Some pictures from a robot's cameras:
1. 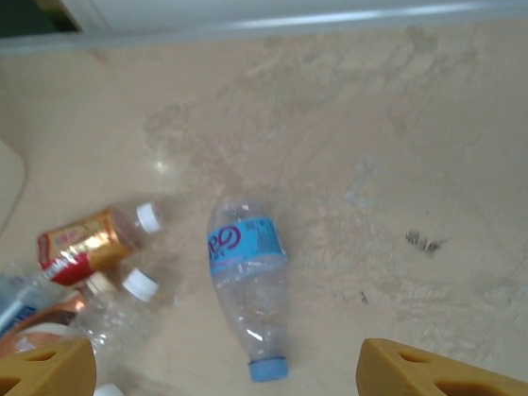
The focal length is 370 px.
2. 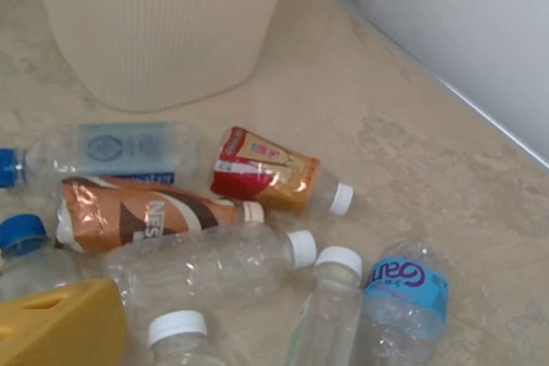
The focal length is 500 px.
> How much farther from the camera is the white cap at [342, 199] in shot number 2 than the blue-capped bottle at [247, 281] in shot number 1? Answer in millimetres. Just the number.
138
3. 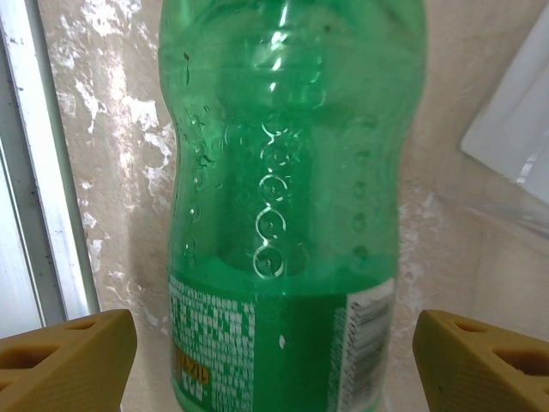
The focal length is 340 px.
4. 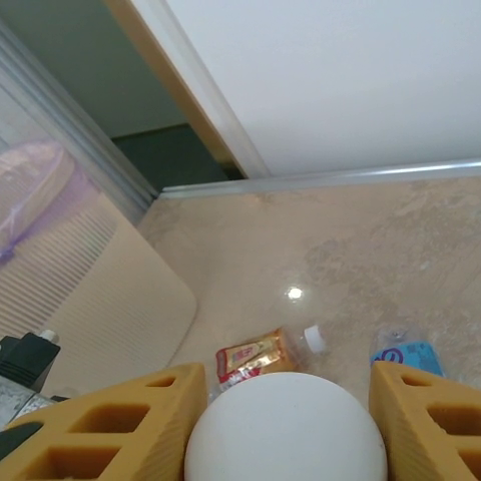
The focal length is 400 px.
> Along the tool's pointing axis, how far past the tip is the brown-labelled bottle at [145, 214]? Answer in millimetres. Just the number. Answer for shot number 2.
241
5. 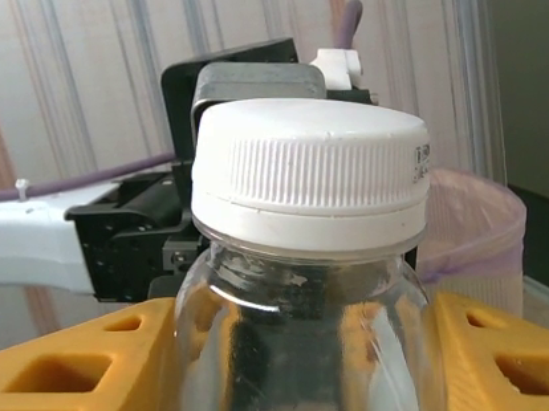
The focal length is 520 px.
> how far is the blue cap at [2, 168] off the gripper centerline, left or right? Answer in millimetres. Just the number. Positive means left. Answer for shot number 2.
269
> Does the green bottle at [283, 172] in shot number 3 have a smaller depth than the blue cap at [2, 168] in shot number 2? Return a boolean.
true
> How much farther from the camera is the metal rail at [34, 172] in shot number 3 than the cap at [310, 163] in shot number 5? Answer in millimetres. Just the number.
40
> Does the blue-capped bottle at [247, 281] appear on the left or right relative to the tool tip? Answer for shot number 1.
right
